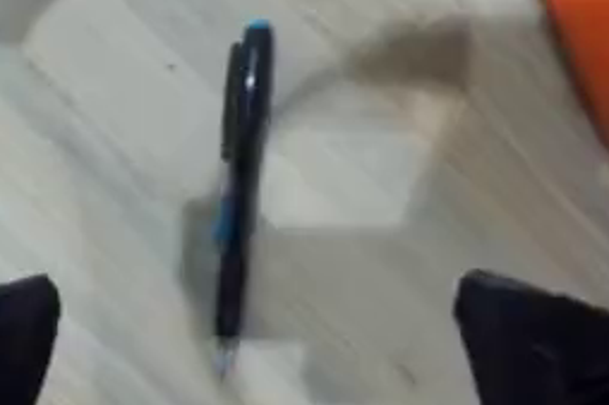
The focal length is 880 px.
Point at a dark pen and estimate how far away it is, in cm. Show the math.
Position in the image: (248, 85)
Edge pixels: (226, 375), (253, 21)
Apparent size = √((253 - 226)² + (375 - 21)²) = 355 px
Physical size ≈ 14.9 cm
Depth = focal length × physical size / apparent size = 880 × 14.9 / 355 = 36.9 cm
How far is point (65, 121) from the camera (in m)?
0.372
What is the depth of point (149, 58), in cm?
35.9
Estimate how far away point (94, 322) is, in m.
0.387
